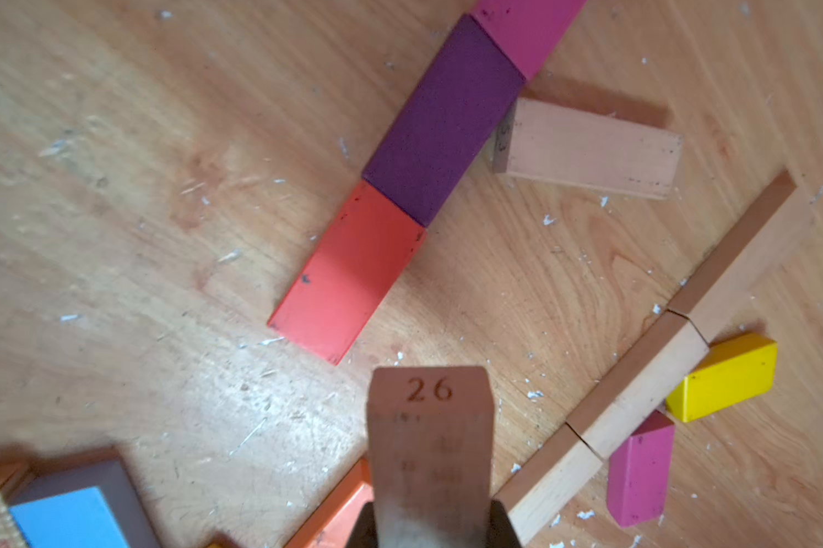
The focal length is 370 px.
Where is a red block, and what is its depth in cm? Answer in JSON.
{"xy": [346, 277], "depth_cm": 13.5}
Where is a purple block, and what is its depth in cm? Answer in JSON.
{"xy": [444, 124], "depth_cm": 12.8}
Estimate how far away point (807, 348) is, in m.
0.228
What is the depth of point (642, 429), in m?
0.199
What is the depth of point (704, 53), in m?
0.157
